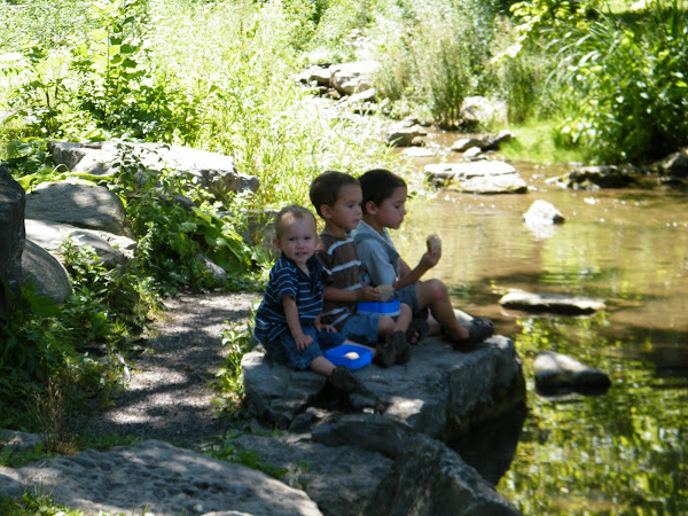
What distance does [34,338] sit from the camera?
428 centimetres

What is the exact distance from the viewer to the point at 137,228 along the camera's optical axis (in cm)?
641

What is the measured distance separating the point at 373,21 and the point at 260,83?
13.9 meters

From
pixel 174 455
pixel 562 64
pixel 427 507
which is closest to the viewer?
pixel 427 507

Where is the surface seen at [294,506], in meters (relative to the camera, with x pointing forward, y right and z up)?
(3.03, -0.18, -0.88)

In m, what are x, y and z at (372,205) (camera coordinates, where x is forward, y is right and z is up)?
(4.69, 0.15, 0.29)

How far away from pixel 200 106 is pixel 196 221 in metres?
2.39

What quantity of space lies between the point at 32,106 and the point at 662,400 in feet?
22.4

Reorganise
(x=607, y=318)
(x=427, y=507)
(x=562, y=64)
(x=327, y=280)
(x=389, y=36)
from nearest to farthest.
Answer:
1. (x=427, y=507)
2. (x=327, y=280)
3. (x=607, y=318)
4. (x=562, y=64)
5. (x=389, y=36)

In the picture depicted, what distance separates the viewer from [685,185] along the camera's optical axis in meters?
11.5

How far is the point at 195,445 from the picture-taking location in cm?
375

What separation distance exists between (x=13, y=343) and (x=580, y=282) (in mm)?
4896

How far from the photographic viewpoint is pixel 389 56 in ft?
55.8

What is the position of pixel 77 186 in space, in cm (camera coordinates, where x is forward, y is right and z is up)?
(619, -193, 52)

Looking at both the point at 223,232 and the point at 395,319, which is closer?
the point at 395,319

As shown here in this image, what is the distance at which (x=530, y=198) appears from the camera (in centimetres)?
1135

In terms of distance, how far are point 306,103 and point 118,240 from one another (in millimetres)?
4041

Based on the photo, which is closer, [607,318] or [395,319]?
[395,319]

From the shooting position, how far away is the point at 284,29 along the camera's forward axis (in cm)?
1120

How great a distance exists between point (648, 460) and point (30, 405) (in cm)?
290

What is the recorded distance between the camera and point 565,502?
3.75 meters

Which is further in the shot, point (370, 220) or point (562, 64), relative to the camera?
point (562, 64)

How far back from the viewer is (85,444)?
3443 millimetres
